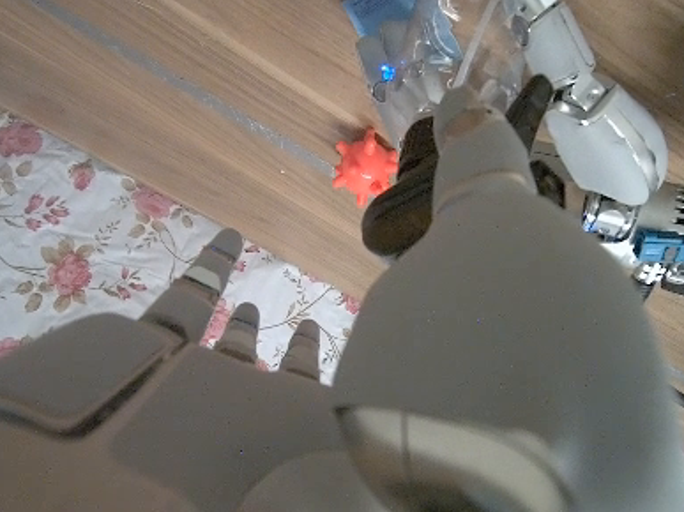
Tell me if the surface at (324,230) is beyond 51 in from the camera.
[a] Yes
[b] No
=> b
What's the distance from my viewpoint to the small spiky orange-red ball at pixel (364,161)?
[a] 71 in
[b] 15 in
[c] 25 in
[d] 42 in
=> b
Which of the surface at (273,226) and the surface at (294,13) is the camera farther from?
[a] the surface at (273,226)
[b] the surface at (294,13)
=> a
